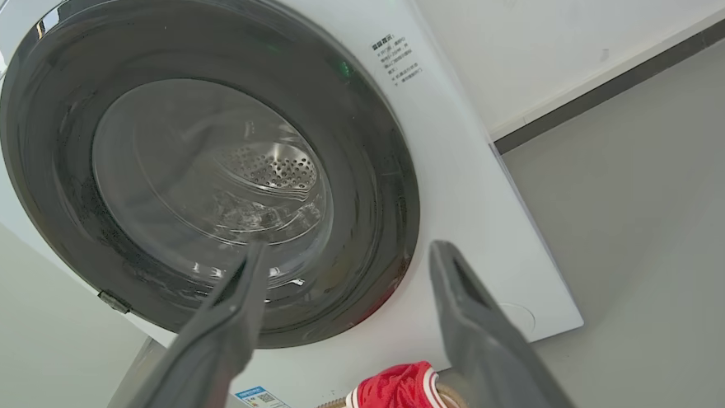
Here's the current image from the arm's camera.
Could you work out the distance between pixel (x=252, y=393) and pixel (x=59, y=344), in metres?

0.825

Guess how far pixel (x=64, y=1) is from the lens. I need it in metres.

0.352

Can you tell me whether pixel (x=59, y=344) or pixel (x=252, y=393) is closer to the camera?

pixel (x=252, y=393)

